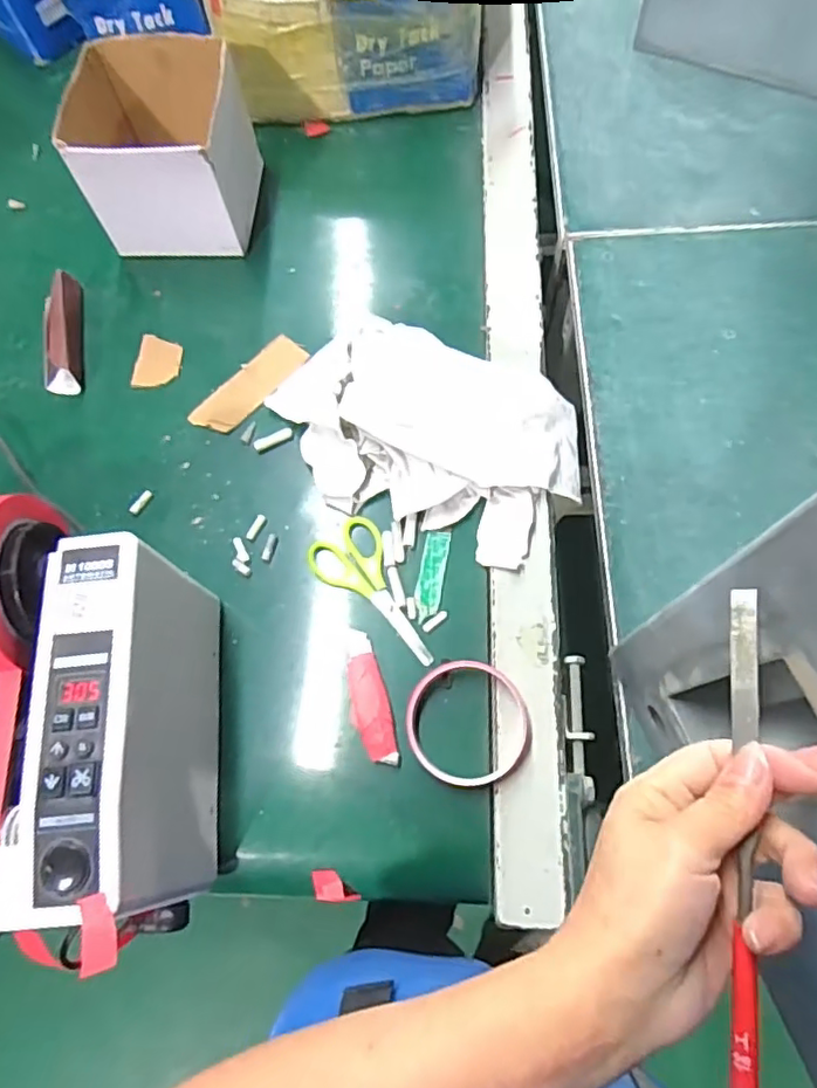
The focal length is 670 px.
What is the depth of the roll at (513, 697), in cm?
47.0
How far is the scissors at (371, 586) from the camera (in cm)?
52.5
